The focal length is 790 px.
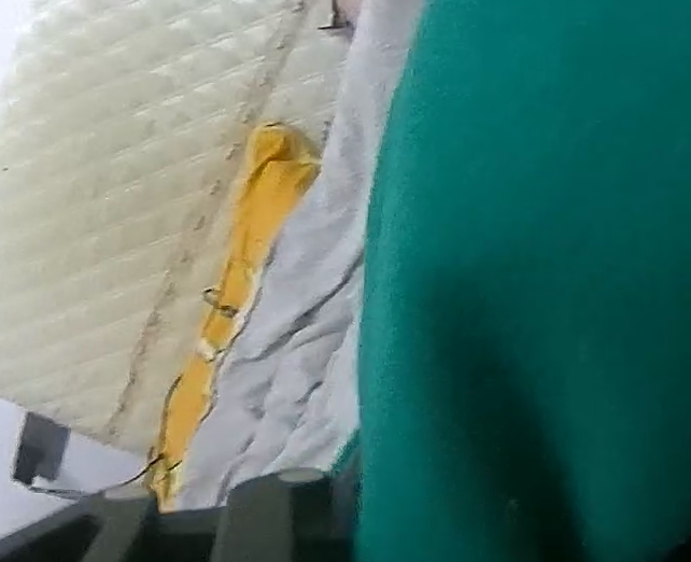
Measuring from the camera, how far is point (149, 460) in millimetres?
1183

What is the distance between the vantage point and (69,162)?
113.3 centimetres

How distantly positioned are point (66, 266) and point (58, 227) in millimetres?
62

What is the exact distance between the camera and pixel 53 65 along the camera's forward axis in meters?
1.09

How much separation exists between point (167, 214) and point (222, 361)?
0.35m

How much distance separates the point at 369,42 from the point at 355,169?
126 mm

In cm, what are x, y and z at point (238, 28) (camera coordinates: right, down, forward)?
(-15.8, -35.1, 106.6)

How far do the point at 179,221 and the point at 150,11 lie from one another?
0.31 meters

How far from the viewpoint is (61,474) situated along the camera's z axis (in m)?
1.44

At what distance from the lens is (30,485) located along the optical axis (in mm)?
1408

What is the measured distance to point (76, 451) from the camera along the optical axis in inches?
55.85

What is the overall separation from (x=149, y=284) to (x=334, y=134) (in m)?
0.52

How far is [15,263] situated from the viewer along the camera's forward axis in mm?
1190

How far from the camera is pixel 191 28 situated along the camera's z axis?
1.07 metres

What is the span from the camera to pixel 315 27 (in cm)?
105.9

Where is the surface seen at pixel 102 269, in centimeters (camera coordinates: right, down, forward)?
(-37.8, -1.5, 118.5)

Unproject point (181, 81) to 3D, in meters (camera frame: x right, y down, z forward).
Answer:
(-0.241, -0.281, 1.092)
